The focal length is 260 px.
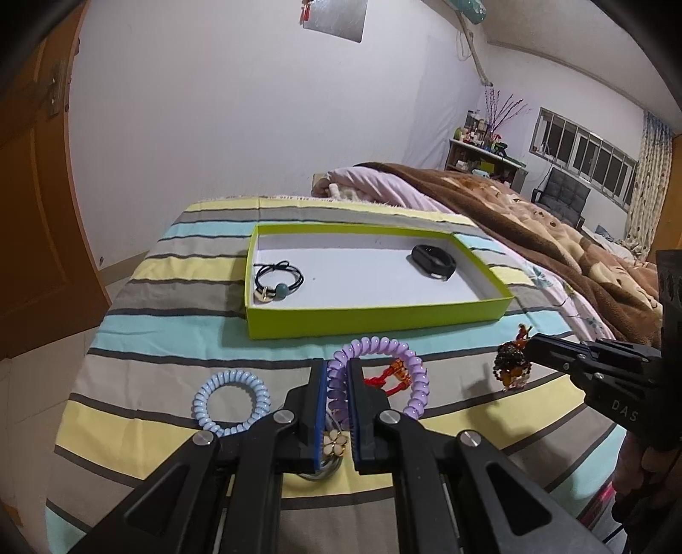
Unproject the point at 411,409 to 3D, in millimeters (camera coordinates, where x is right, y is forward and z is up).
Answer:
(35, 111, -52)

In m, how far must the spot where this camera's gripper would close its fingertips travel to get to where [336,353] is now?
0.006

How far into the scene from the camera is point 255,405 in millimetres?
162

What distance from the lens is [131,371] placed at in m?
0.156

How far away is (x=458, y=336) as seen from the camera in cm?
24.1

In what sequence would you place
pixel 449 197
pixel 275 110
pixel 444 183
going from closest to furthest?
pixel 449 197 → pixel 444 183 → pixel 275 110

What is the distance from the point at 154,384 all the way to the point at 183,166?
3.772 feet

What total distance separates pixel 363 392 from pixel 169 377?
156mm

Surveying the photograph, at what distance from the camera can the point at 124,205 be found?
32.28 inches

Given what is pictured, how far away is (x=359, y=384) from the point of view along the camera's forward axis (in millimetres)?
100

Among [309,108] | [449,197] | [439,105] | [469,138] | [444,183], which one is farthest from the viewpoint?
[469,138]

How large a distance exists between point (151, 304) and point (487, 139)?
290.9 cm

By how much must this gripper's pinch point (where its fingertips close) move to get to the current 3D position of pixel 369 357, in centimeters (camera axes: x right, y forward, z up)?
(2.6, 7.9, -1.4)

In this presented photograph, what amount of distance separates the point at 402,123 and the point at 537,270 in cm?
159.7

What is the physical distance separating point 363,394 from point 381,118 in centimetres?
183.0

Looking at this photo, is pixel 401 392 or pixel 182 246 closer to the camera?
pixel 401 392

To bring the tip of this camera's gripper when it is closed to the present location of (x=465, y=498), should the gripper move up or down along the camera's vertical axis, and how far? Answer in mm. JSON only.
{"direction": "down", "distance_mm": 20}

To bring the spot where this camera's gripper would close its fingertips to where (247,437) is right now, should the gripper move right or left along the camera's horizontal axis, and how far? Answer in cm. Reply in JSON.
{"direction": "left", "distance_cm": 2.7}

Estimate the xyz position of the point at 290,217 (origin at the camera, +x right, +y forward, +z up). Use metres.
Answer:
(-0.074, 0.391, 0.124)

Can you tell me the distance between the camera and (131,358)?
0.165m

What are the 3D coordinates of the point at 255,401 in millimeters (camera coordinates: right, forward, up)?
(-57, 165, -71)

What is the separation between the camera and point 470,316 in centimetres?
24.8

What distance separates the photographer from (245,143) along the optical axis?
104.6cm

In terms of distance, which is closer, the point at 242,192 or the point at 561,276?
the point at 561,276

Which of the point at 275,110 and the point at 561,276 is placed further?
the point at 275,110

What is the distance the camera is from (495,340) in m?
0.243

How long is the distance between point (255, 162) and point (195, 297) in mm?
1166
